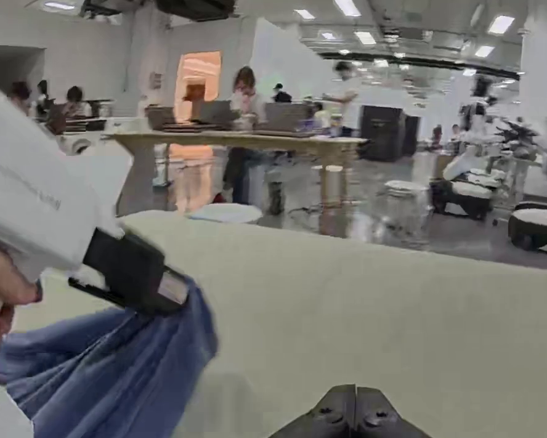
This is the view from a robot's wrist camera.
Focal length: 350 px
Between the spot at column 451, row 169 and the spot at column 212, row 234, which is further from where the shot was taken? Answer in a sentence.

Depth comparison of the spot at column 212, row 234 and the spot at column 451, row 169: the farther is the spot at column 451, row 169.

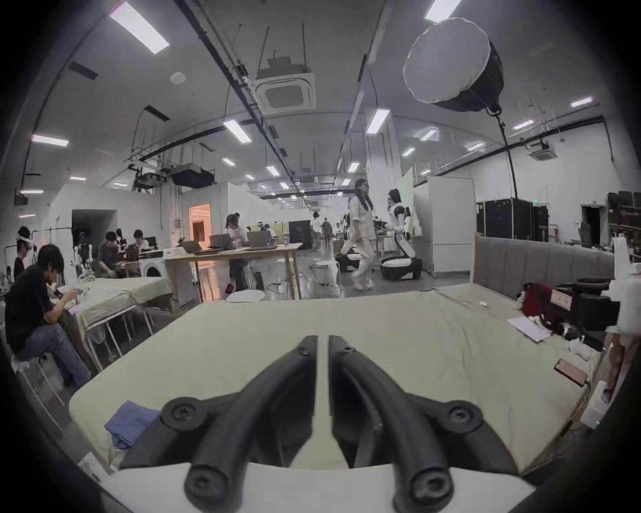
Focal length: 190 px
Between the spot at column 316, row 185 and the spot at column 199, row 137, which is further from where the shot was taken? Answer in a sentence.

Depth comparison of the spot at column 199, row 137 and the spot at column 316, row 185: the farther is the spot at column 316, row 185.

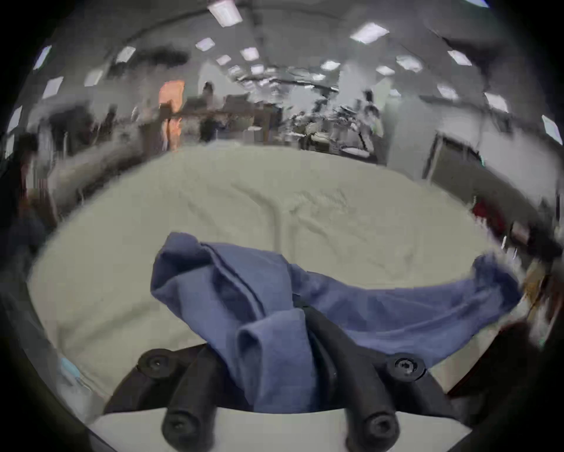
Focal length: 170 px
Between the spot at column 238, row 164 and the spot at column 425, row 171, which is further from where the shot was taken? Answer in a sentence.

Depth comparison of the spot at column 425, row 171 and the spot at column 238, row 164: the farther is the spot at column 425, row 171.

